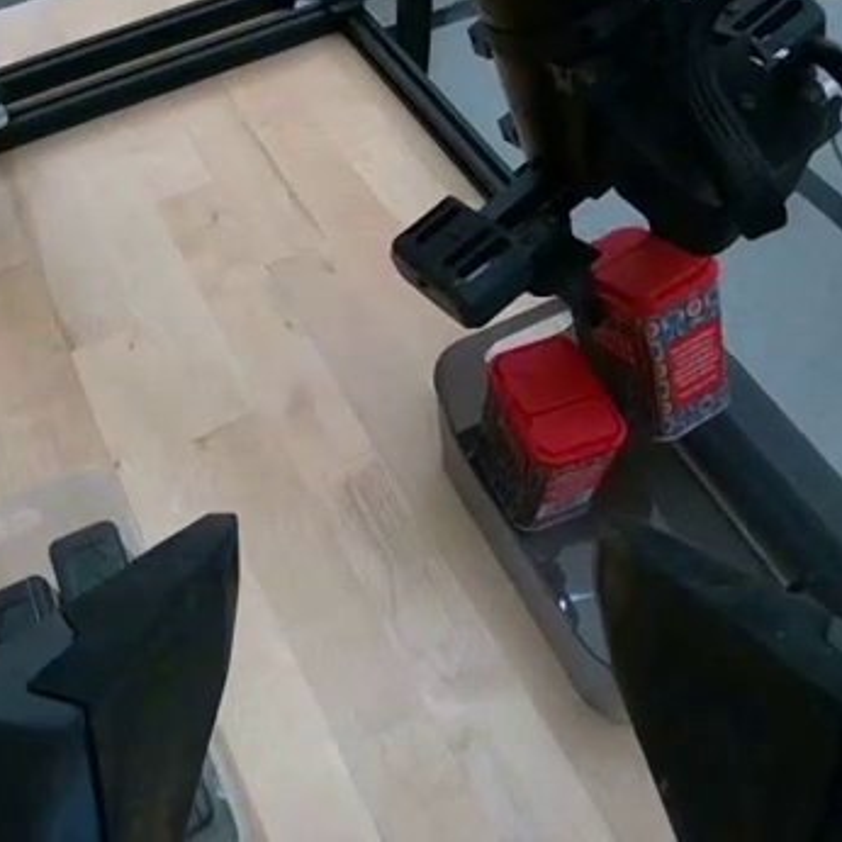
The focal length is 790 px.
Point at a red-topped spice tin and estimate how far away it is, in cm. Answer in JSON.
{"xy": [655, 281], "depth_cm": 32.1}
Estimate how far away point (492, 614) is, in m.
0.407
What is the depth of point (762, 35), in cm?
24.8
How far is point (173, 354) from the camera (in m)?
0.501
